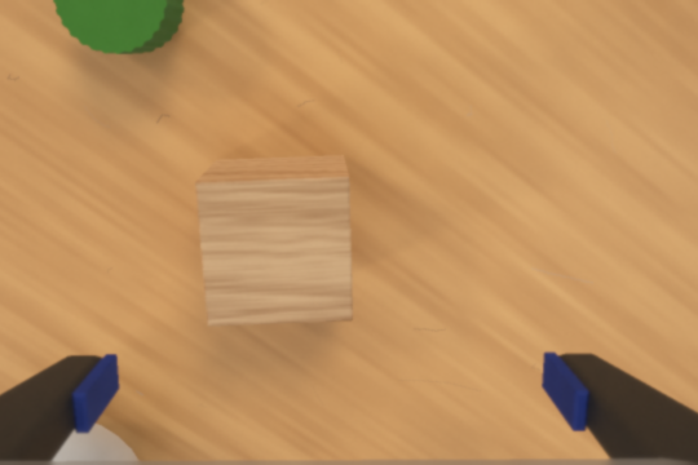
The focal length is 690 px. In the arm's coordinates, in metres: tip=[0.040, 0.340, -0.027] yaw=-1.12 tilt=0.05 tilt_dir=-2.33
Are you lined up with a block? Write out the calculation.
Block: pixel (275, 240)
Where the gripper would land: (327, 307)
Gap right in the image ≈ -0.011 m
Gap up in the image ≈ 0.016 m
Image right, in the arm's axes = (cos(yaw), sin(yaw)) = (cos(-1.12), sin(-1.12)) = (0.436, -0.900)
Image up, in the arm's axes = (-sin(yaw), cos(yaw)) = (0.900, 0.436)
Move = gap right × image right + gap up × image up = -0.011 × (0.436, -0.900) + 0.016 × (0.900, 0.436) = (0.010, 0.017) m
Goal = tip + move = (0.040, 0.340) + (0.010, 0.017) = (0.050, 0.357) m
Length of the move = √(0.010² + 0.017²) = 0.01972 m
Lined up (within 0.02 m)? 0.01972 < 0.02, so yes
